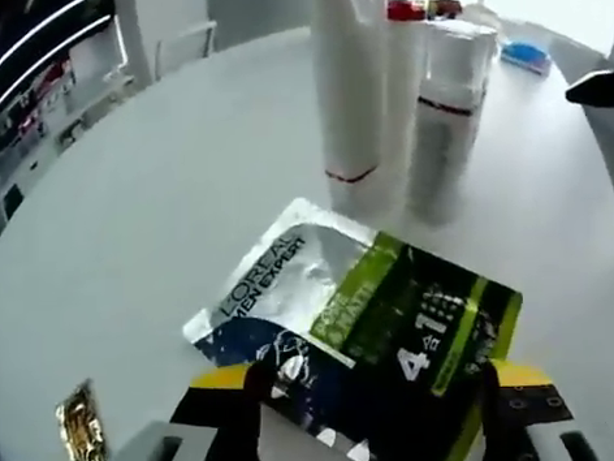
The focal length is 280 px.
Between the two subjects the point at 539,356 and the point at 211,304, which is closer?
the point at 539,356

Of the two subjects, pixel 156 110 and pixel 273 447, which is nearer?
pixel 273 447

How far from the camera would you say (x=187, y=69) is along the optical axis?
0.761 meters

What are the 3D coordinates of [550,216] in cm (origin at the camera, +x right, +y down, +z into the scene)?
(18.9, -1.5, 15.4)

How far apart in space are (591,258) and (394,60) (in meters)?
0.201

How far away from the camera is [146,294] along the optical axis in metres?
0.172

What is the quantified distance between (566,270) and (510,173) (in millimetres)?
106

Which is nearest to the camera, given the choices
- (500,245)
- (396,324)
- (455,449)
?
(455,449)

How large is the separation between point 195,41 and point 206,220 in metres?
1.189

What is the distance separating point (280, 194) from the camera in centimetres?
21.2

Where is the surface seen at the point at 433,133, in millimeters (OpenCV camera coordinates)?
(61, -50, 120)

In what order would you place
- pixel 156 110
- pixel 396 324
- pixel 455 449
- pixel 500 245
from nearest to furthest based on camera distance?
pixel 455 449, pixel 396 324, pixel 500 245, pixel 156 110

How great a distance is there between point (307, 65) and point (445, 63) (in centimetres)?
46.2

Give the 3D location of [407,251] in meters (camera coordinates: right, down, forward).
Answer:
(0.058, 0.012, 0.152)

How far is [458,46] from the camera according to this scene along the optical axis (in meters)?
0.087

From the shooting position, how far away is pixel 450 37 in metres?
0.087

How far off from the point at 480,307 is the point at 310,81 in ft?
1.331

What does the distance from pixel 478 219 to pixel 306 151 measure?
159 millimetres

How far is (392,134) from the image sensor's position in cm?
14.9

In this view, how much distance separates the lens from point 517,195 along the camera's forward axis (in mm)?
173

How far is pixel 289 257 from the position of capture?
0.556 feet

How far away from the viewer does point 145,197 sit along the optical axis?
0.838 feet

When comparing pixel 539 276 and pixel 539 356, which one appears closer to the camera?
pixel 539 356
